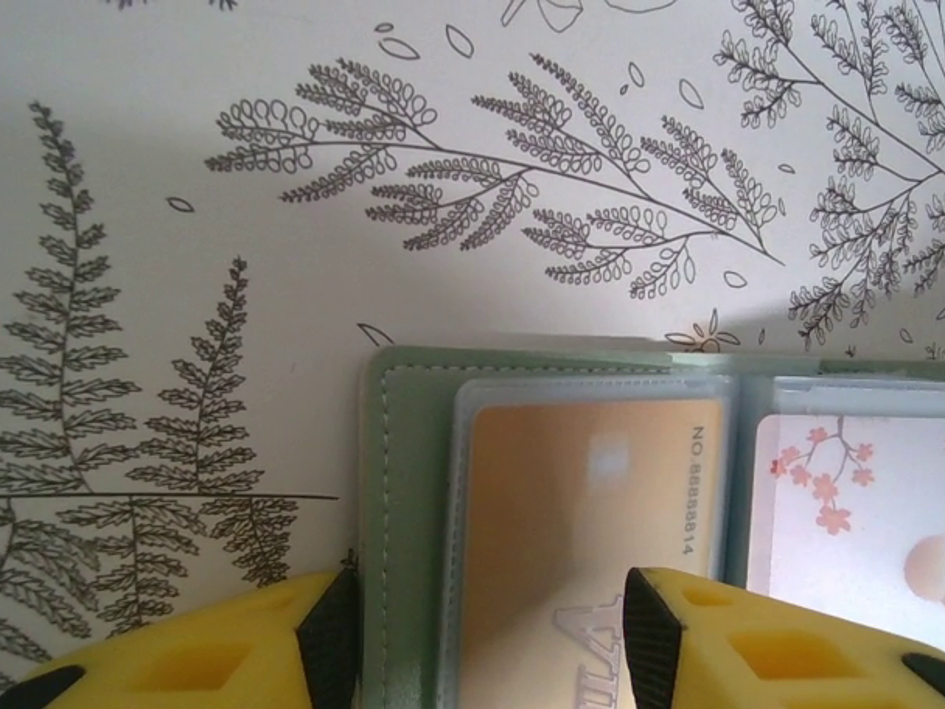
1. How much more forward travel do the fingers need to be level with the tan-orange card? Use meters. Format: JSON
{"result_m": 0.014}
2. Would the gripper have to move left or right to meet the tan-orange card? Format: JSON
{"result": "right"}
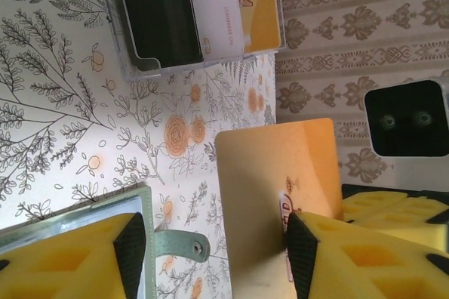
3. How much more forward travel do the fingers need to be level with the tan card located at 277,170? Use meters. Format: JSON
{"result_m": 0.009}
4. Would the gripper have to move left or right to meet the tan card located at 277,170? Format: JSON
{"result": "right"}
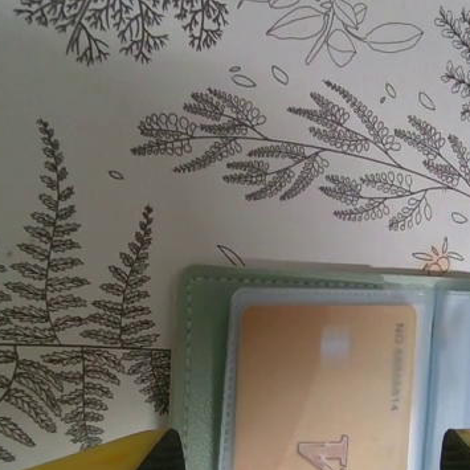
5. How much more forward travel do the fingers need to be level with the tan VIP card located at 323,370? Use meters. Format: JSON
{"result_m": 0.041}
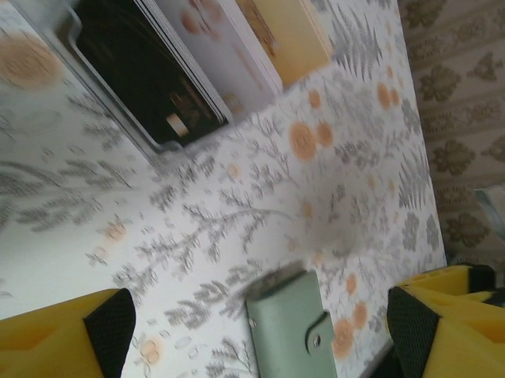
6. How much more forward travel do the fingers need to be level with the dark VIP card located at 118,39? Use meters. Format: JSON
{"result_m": 0.099}
